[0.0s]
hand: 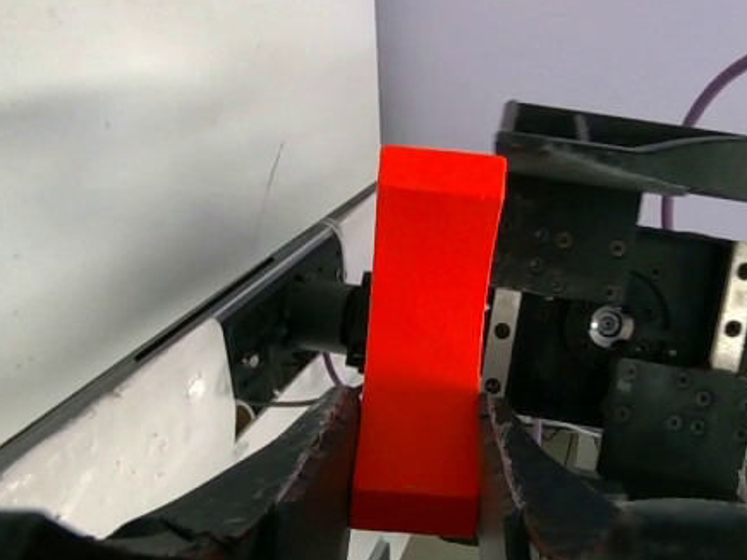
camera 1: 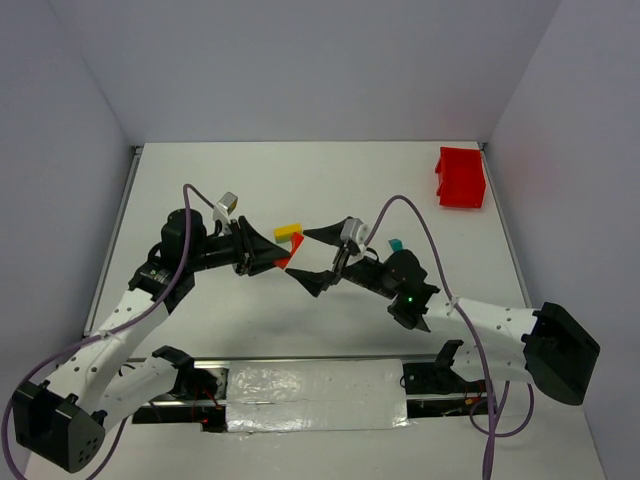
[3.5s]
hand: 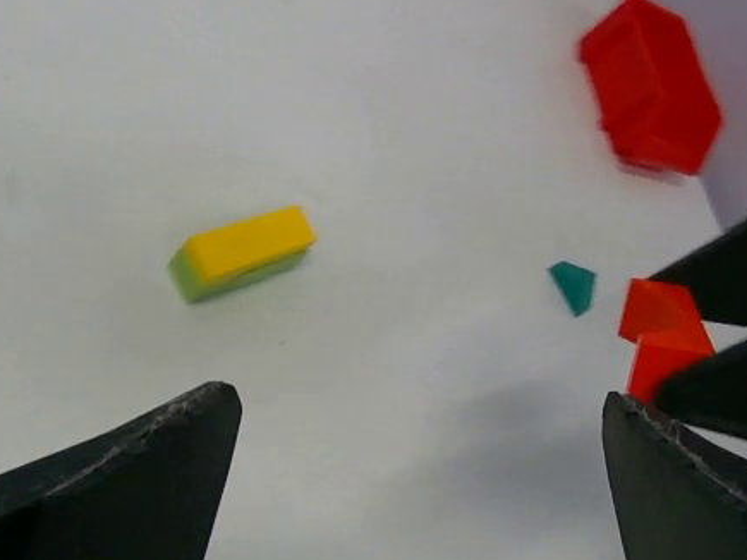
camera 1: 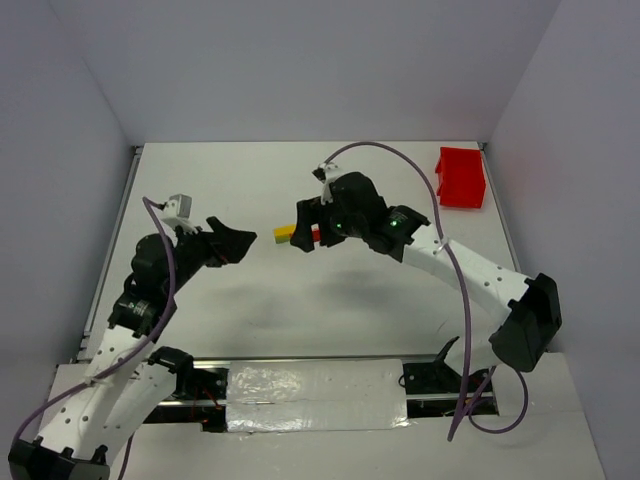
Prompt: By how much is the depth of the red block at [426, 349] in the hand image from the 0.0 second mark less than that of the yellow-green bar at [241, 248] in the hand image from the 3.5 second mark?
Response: 227 millimeters.

